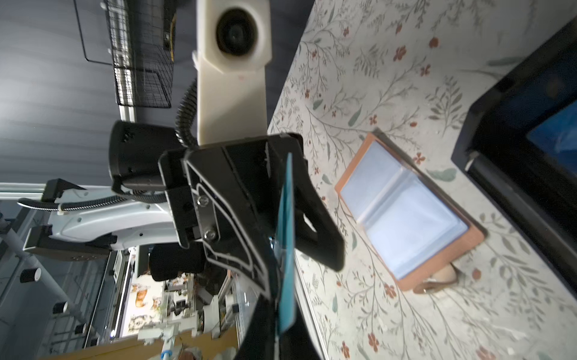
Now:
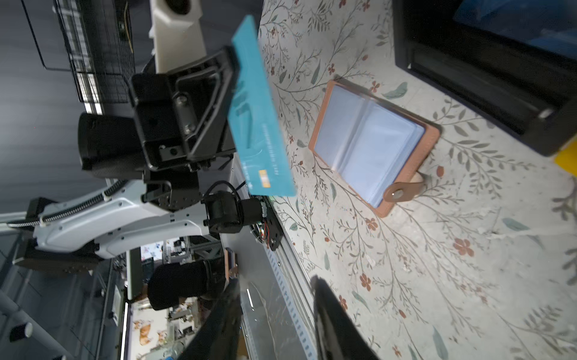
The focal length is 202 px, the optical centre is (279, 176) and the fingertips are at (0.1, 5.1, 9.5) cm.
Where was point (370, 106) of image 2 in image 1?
[410, 177]
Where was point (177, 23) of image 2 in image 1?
[234, 74]
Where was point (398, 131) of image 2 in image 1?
[437, 217]
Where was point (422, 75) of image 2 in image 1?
[476, 181]
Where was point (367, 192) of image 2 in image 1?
[392, 260]
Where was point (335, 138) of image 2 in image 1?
[365, 192]
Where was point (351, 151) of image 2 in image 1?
[381, 213]
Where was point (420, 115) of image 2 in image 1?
[466, 210]
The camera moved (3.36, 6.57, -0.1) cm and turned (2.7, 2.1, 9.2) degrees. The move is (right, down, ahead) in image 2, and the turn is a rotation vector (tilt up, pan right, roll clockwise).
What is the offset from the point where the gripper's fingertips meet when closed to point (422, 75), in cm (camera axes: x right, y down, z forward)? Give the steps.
In image 1: (476, 181)
Lens distortion: small
Without the rotation = (476, 181) rotated by (-2.7, -2.1, -9.2) degrees = (461, 160)
Shift in y = 160 - 75 = 85 px
Pixels from centre = 160 - 176 = -16 px
Depth = (focal length · move down - pixels from centre · move ahead) / shift = (202 · 6.57 - (-16) · (-0.1)) / 85 = (1327.14 - 1.6) / 85 = 1325.54 / 85 = 15.6 cm
Right of the camera ≈ 11.0 cm
Down from the camera ≈ -7.3 cm
From the fingertips = (right, down, depth) - fingertips = (11.0, -7.3, 15.6) - (0.1, 5.1, 9.5) = (10.9, -12.4, 6.1) cm
Between the fingers? no
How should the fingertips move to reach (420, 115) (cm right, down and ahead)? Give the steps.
In image 1: (466, 210)
Lens distortion: small, but non-square pixels can throw off triangulation
Estimated depth ≈ 19.7 cm
Right of the camera ≈ 13.8 cm
Down from the camera ≈ -5.6 cm
From the fingertips = (right, down, depth) - fingertips = (13.8, -5.6, 19.7) - (0.1, 5.1, 9.5) = (13.7, -10.7, 10.2) cm
Between the fingers? no
